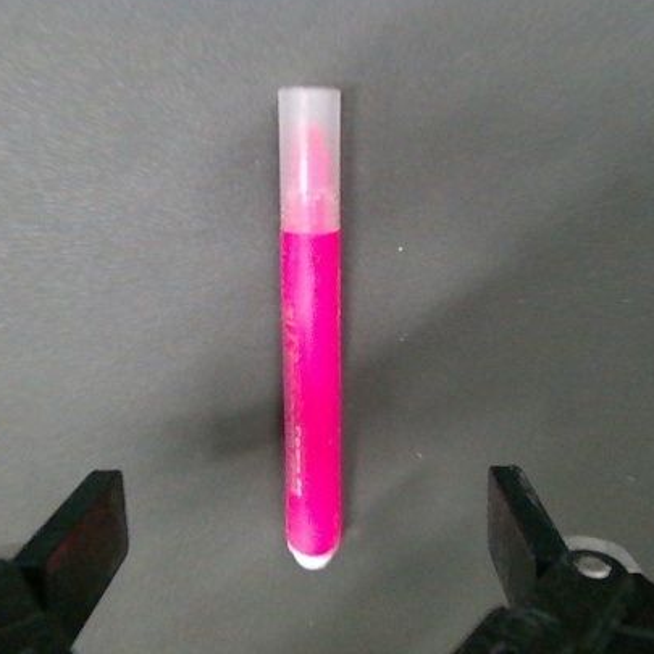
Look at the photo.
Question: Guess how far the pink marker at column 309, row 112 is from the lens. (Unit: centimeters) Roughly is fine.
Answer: 16 cm.

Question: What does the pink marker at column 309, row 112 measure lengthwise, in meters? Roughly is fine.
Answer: 0.14 m.

